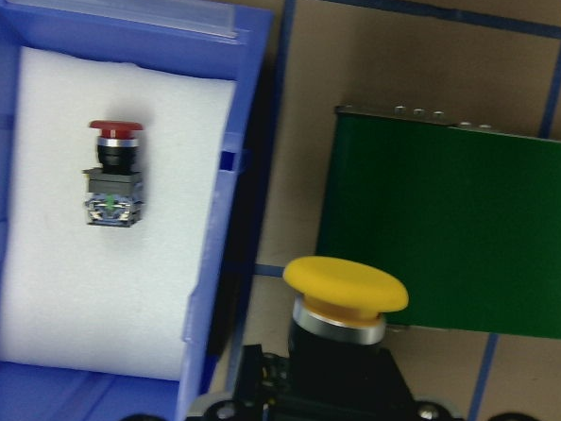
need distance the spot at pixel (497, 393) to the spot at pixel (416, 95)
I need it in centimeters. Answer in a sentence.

The spot at pixel (416, 95) lies at a distance from the spot at pixel (497, 393) of about 29.6 centimeters.

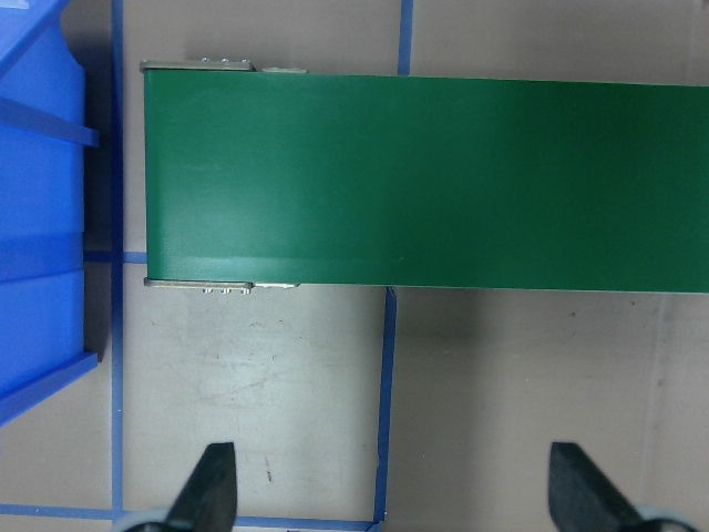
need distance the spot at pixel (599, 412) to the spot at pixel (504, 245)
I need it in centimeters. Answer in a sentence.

The spot at pixel (504, 245) lies at a distance from the spot at pixel (599, 412) of about 20.2 centimeters.

